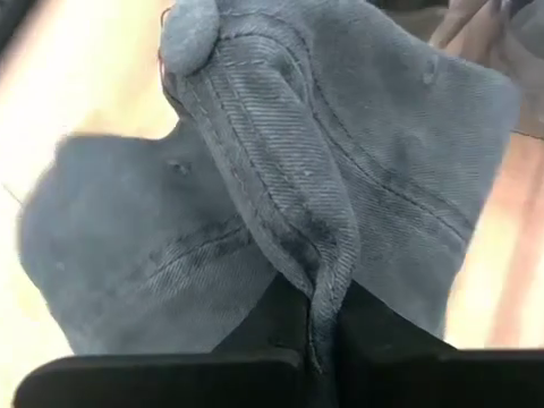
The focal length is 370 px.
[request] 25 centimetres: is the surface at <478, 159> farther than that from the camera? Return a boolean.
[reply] False
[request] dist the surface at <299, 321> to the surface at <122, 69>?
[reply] Approximately 37.5 centimetres.
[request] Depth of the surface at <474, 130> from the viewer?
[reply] About 12.7 centimetres from the camera.
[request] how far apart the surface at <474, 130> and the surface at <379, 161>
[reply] Roughly 3.8 centimetres in a straight line.
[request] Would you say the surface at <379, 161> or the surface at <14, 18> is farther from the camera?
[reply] The farther one is the surface at <14, 18>.
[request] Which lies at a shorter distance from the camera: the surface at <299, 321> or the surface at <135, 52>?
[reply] The surface at <299, 321>, I think.
